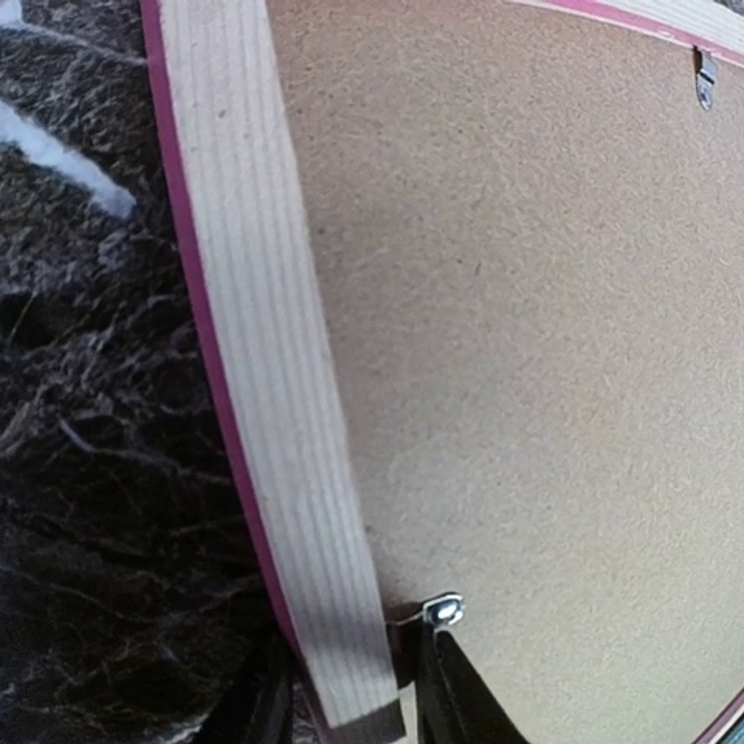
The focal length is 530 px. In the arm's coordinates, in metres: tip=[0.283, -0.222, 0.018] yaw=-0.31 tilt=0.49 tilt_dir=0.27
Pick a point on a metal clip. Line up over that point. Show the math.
Metal clip: pixel (442, 609)
Spot straight below the gripper: (354, 655)
Offset right in the picture ≈ 0.021 m
Offset up in the picture ≈ 0.005 m
Picture right, in the arm's axes = (cos(yaw), sin(yaw)) = (cos(-0.31), sin(-0.31)) = (0.952, -0.305)
Picture up, in the arm's axes = (-sin(yaw), cos(yaw)) = (0.305, 0.952)
Move = offset right · picture right + offset up · picture up = 0.021 · (0.952, -0.305) + 0.005 · (0.305, 0.952) = (0.022, -0.002) m
Target = tip + move = (0.283, -0.222) + (0.022, -0.002) = (0.305, -0.224) m
Length of the move = √(0.022² + (-0.002)²) = 0.022 m
Already lined up (within 0.02 m)? 0.022 ≥ 0.02, so no
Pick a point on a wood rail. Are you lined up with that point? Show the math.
Wood rail: pixel (270, 388)
Spot straight below the gripper: (354, 655)
Offset right in the picture ≈ -0.013 m
Offset up in the picture ≈ 0.055 m
Picture right, in the arm's axes = (cos(yaw), sin(yaw)) = (cos(-0.31), sin(-0.31)) = (0.952, -0.305)
Picture up, in the arm's axes = (-sin(yaw), cos(yaw)) = (0.305, 0.952)
Move = offset right · picture right + offset up · picture up = -0.013 · (0.952, -0.305) + 0.055 · (0.305, 0.952) = (0.004, 0.056) m
Target = tip + move = (0.283, -0.222) + (0.004, 0.056) = (0.287, -0.166) m
Length of the move = √(0.004² + 0.056²) = 0.056 m
Lined up (within 0.02 m)? 0.056 ≥ 0.02, so no
